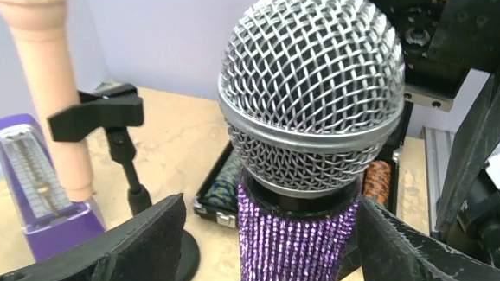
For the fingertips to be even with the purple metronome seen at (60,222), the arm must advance 164 millimeters.
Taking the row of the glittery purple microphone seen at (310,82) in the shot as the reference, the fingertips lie below it.
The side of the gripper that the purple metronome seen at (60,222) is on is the left.
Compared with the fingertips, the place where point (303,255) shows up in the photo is lower.
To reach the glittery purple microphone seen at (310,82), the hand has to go right.
